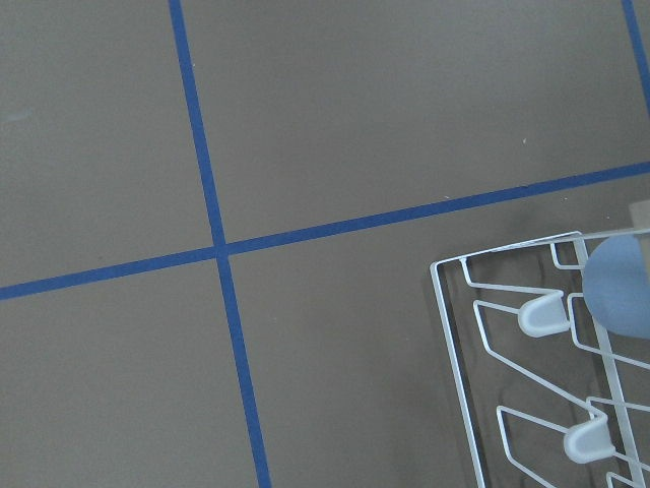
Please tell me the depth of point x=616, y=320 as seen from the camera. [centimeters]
I'd say 34.3 cm.
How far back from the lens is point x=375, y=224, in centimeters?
40.4 cm or so.
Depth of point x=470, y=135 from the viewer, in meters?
The camera is 0.414 m from point x=470, y=135.
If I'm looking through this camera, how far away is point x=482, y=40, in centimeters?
Approximately 42.1 cm.
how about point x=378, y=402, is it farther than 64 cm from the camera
Nope.
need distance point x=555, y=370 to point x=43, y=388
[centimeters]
About 42.4 cm, straight-line.
